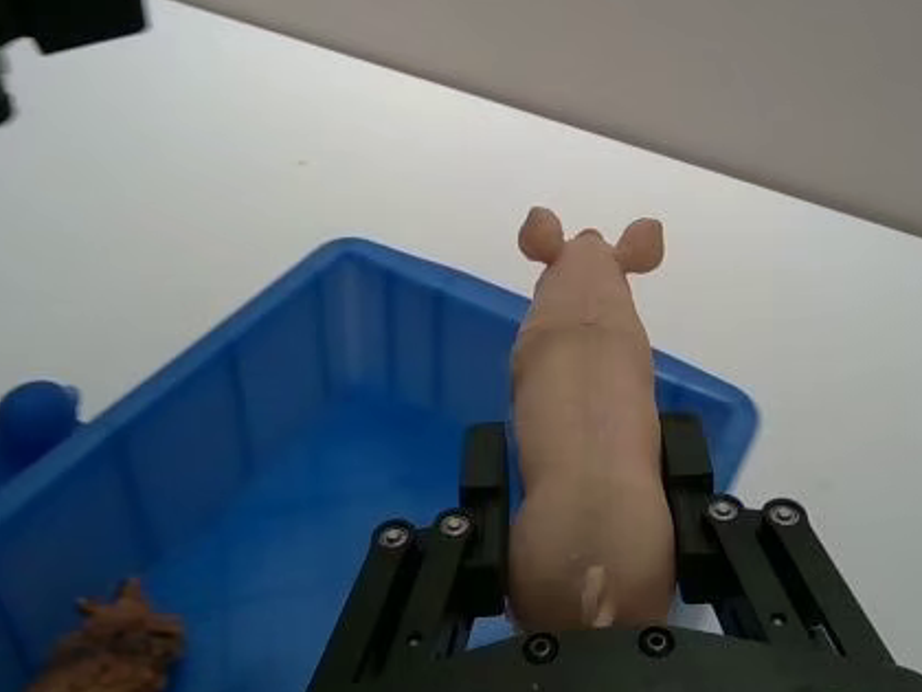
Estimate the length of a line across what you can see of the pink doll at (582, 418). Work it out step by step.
Actual size ≈ 2.6 cm
Edge pixels: (514, 418), (655, 418)
Apparent size = 655 - 514 = 141 px
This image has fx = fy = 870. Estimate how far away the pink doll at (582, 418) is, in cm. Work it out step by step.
Distance from the camera = focal length * actual size / apparent size = 870 * 2.6 / 141 = 16.0 cm
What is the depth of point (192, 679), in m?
0.268
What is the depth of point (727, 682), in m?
0.105
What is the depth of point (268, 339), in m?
0.314
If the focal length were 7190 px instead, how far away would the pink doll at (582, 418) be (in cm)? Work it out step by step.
Distance from the camera = focal length * actual size / apparent size = 7190 * 2.6 / 141 = 132.6 cm
